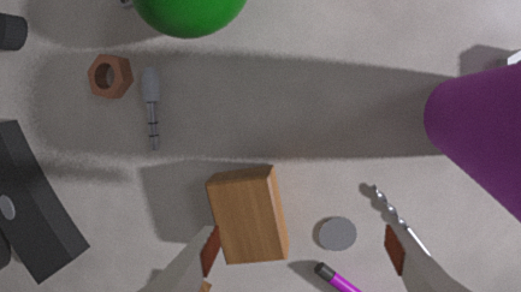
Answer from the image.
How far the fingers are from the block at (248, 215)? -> 5.2 centimeters.
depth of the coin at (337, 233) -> 18.6 centimeters.
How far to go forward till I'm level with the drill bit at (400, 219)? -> 6.0 centimeters.
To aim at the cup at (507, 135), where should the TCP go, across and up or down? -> Right: 6.1 centimeters and up: 4.7 centimeters.
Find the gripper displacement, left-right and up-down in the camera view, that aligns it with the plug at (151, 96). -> Left: 8.8 centimeters and up: 5.3 centimeters.
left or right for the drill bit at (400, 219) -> Right.
